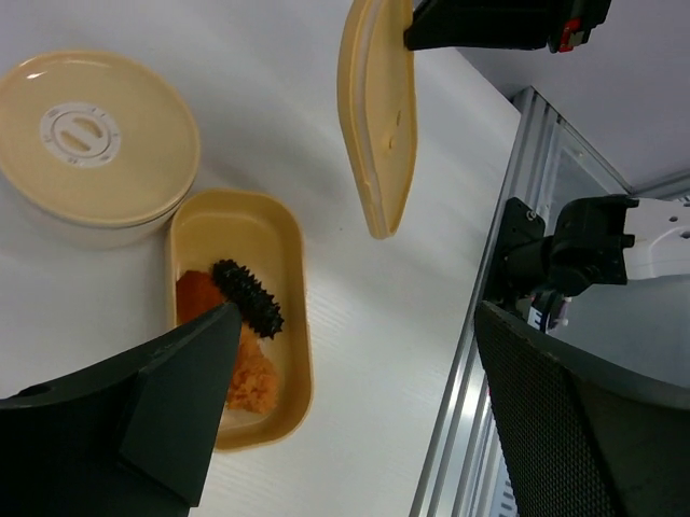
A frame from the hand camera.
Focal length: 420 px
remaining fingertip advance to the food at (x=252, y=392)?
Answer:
3.9 centimetres
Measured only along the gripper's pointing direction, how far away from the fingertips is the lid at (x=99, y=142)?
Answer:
13.8 centimetres
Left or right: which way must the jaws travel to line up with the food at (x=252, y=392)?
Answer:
left
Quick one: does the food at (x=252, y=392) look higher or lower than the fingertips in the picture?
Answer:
lower
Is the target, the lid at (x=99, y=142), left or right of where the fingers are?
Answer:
left
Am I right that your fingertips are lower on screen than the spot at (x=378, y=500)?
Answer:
no
